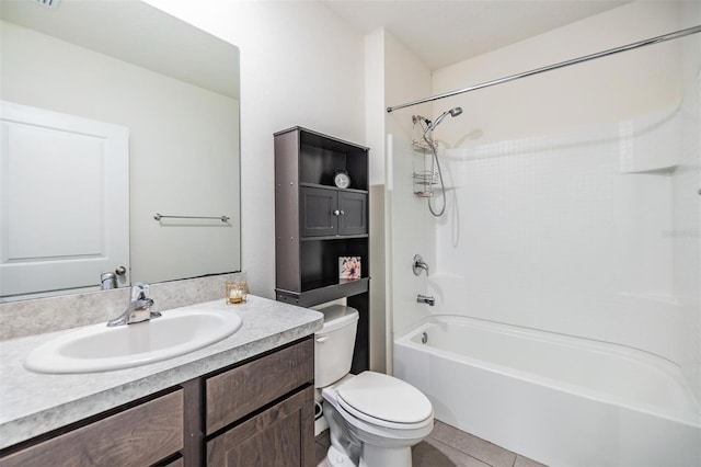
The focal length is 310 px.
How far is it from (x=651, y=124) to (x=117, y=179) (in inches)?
108

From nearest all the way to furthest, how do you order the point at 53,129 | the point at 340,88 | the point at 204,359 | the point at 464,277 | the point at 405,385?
1. the point at 204,359
2. the point at 53,129
3. the point at 405,385
4. the point at 340,88
5. the point at 464,277

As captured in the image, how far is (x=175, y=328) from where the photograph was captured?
1.09 m

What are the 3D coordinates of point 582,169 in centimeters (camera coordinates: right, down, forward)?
(155, -43, 205)

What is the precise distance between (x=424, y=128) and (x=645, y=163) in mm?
1433

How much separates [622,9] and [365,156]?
190cm

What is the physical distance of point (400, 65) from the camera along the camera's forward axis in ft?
7.57

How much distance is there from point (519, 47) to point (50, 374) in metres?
3.09

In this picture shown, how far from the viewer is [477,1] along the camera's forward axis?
1.90 meters

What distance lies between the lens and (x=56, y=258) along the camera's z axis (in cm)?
98

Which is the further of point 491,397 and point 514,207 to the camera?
point 514,207

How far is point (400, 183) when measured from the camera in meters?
2.17

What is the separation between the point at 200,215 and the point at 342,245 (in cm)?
89

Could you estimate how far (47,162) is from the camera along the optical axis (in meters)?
0.96

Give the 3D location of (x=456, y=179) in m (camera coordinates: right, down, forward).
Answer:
(0.88, -0.45, 2.55)

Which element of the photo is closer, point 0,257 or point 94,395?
point 94,395

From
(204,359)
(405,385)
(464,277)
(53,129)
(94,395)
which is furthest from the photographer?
(464,277)

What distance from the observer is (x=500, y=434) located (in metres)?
1.68

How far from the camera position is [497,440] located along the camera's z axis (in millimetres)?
1688

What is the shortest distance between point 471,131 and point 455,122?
6.5 inches

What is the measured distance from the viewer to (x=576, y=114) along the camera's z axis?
2145mm

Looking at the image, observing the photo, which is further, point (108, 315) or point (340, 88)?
point (340, 88)

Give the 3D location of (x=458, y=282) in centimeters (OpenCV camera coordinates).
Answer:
(88, 40, 252)
